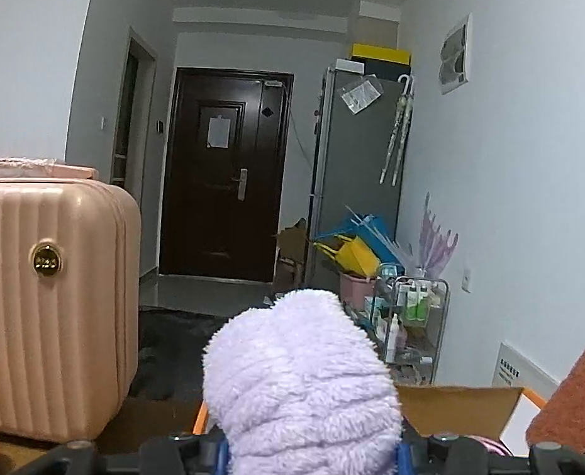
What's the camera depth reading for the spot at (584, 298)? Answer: about 3.3 feet
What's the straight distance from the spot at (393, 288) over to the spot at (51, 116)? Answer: about 6.8 feet
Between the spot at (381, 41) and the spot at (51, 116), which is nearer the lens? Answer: the spot at (51, 116)
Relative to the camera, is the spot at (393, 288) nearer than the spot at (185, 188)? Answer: yes
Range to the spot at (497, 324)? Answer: about 4.8 feet
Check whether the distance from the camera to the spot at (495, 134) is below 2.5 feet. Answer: no
